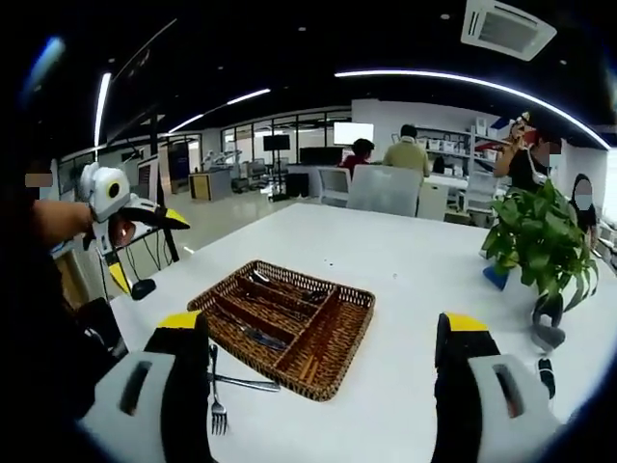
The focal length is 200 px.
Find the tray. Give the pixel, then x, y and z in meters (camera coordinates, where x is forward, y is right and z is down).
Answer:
(333, 367), at (0.293, 0.023, 0.250)

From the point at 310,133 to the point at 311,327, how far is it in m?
6.572

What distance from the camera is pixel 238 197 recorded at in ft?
17.896

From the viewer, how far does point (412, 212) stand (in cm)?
114.0

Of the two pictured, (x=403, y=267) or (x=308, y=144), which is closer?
(x=403, y=267)

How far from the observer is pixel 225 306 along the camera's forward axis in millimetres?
414

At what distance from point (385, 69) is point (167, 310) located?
14.203 ft

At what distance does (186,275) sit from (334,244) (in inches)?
21.44

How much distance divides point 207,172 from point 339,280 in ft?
18.006

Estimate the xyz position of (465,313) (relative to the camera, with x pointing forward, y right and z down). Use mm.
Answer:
(377, 359, 218)

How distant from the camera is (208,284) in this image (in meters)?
0.522

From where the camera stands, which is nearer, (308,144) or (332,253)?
(332,253)

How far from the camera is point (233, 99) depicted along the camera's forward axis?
4.293 metres

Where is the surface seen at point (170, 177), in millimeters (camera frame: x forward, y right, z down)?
(5337, -5018, -1609)

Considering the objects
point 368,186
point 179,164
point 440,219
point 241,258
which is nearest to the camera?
point 241,258

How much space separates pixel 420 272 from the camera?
0.568 meters

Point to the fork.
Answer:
[217, 406]

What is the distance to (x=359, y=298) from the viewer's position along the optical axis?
438 mm

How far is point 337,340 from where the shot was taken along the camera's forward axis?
0.355 meters

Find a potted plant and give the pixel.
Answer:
(539, 239)
